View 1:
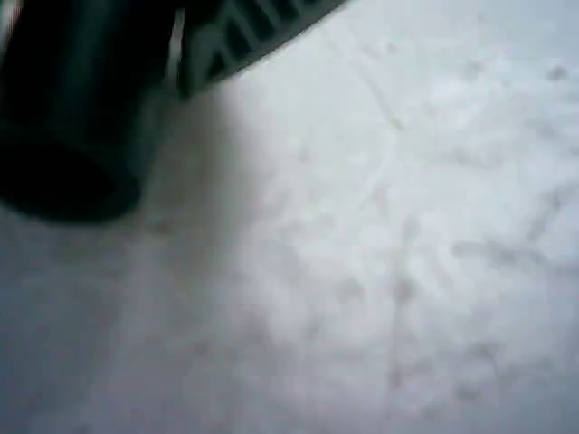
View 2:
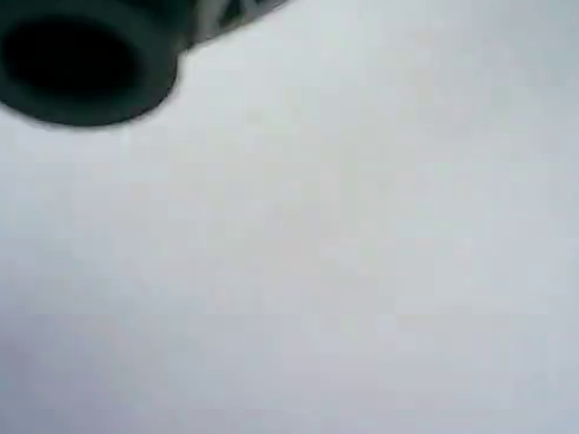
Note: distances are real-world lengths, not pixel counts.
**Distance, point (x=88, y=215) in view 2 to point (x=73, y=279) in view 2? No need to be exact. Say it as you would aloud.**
twenty-six millimetres

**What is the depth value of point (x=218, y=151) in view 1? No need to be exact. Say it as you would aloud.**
one hundred eighteen millimetres

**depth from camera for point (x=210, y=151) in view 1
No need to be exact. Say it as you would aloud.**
one hundred eighteen millimetres

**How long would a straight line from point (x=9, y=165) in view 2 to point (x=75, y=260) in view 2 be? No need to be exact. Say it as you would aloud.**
forty millimetres

